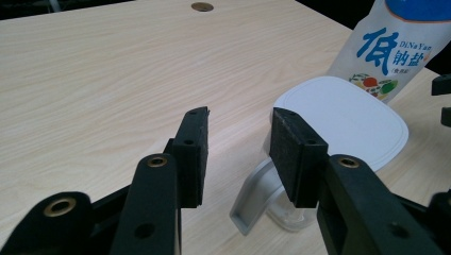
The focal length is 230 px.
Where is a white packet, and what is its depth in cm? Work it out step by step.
Location: (400, 36)
Opposite edges: (361, 19), (427, 62)
Size in the image = √((427 - 361)² + (62 - 19)²) = 79 px
Physical size ≈ 8.2 cm
Depth = focal length × physical size / size in the image = 230 × 8.2 / 79 = 23.9 cm
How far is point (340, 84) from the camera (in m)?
0.172
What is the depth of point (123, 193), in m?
0.073
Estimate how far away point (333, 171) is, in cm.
7.2
